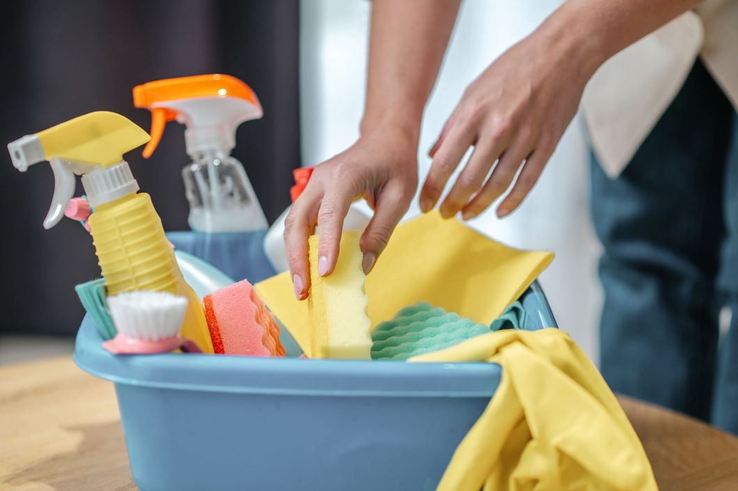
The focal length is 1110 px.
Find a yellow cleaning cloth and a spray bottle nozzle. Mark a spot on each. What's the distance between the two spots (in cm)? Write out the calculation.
Yellow cleaning cloth: at (426, 275), depth ≈ 96.3 cm
Spray bottle nozzle: at (80, 154), depth ≈ 72.4 cm
Difference in the image plane ≈ 25.3 cm
Depth difference = 96.3 - 72.4 = 23.9 cm
Straight-line distance = √(difference in the image plane² + depth difference²) = √(25.3² + 23.9²) = 34.8 cm
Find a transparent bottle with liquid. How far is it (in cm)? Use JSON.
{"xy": [207, 146], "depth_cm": 108.5}
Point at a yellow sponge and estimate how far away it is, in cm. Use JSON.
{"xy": [340, 305], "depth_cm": 77.9}
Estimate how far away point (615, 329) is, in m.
1.400
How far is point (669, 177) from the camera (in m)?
1.310
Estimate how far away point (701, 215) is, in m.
1.329
